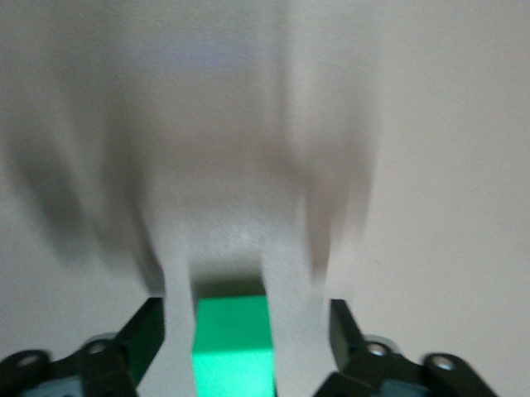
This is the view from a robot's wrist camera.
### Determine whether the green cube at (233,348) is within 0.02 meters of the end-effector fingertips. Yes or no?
No.

